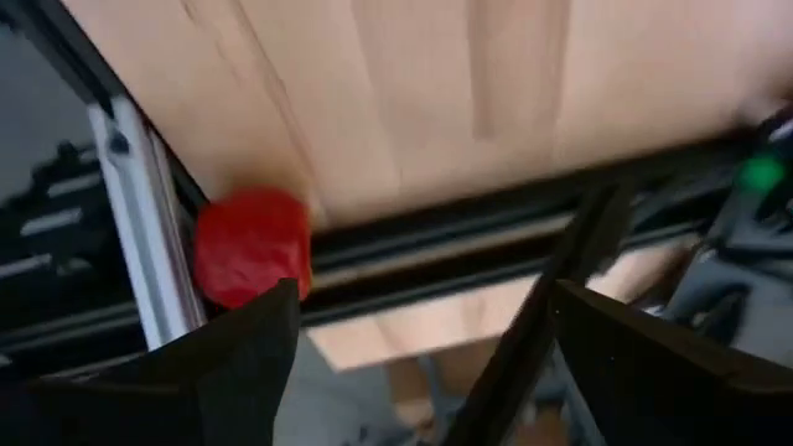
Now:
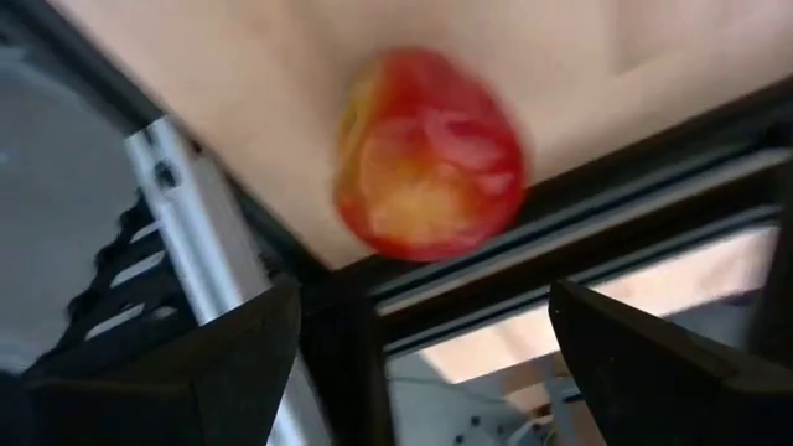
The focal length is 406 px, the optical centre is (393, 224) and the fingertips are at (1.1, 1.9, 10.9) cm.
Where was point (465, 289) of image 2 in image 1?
[353, 281]
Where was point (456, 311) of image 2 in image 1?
[344, 299]
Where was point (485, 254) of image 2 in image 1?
[371, 254]
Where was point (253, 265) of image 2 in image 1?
[177, 238]
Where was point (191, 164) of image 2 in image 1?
[142, 141]
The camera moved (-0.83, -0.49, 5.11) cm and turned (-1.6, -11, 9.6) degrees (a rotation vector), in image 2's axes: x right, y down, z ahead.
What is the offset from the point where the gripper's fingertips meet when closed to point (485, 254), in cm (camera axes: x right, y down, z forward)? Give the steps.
Same point in image 1: (371, 254)
Lens distortion: small
With the camera's turn undone = (371, 254) rotated by (1.6, 11, -9.6) degrees = (453, 240)
Shift in x = 453 - 485 = -32 px
Pixels from centre = 453 - 393 = 60 px
Depth = (focal length * move right - pixels from centre * move ahead) / shift = (406 * (-0.83) - 60 * 5.11) / (-32) = (-336.98 - 306.6) / (-32) = -643.58 / (-32) = 20.1 cm
Right of the camera = (x - centre x) * depth / focal length = (485 - 393) * 20.1 / 406 = 4.6 cm
Down from the camera = (y - centre y) * depth / focal length = (254 - 224) * 20.1 / 406 = 1.5 cm
From the fingertips = (right, down, depth) - fingertips = (4.6, 1.5, 20.1) - (1.1, 1.9, 10.9) = (3.5, -0.4, 9.2) cm
Would the fingertips close on that exact spot? no
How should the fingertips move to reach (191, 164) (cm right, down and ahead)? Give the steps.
Same point in image 1: (142, 141)
Lens distortion: small
With the camera's turn undone = (142, 141) rotated by (1.6, 11, -9.6) degrees = (228, 171)
Shift in x = 228 - 191 = 37 px
Pixels from centre = 228 - 393 = -165 px
Depth = (focal length * move right - pixels from centre * move ahead) / shift = (406 * (-0.83) - (-165) * 5.11) / 37 = (-336.98 - (-843.15)) / 37 = 506.17 / 37 = 13.7 cm
Right of the camera = (x - centre x) * depth / focal length = (191 - 393) * 13.7 / 406 = -6.8 cm
Down from the camera = (y - centre y) * depth / focal length = (164 - 224) * 13.7 / 406 = -2.0 cm
From the fingertips = (right, down, depth) - fingertips = (-6.8, -2.0, 13.7) - (1.1, 1.9, 10.9) = (-7.9, -3.9, 2.8) cm
Would the fingertips close on that exact spot? no
